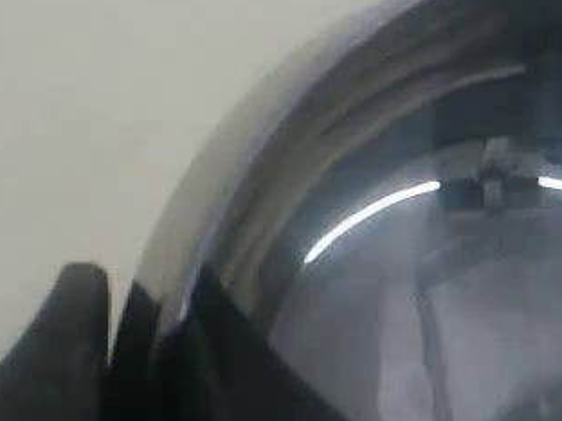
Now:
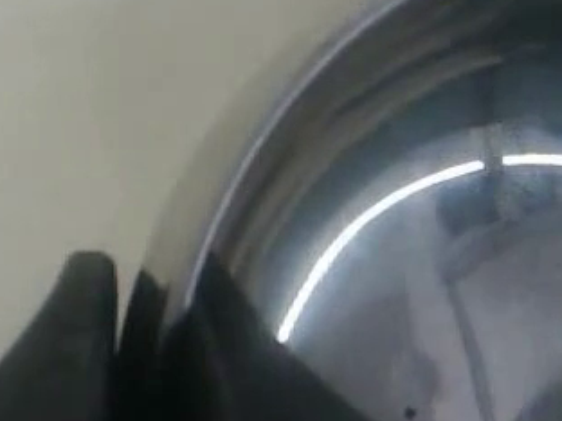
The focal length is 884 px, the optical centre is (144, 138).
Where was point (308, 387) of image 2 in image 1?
on the gripper
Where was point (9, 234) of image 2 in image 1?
out of view
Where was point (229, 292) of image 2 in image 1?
on the gripper
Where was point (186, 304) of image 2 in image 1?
on the gripper
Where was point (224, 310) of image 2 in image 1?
on the gripper
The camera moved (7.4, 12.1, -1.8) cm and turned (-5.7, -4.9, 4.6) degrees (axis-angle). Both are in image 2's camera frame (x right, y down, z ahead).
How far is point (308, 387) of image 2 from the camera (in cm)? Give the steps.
Match in image 1: it moves with the camera, so can't triangulate
Depth by eye ≈ 8.5 cm
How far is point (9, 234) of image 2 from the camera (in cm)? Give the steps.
Match in image 1: out of view, so can't triangulate
Depth by eye ≈ 23.2 cm
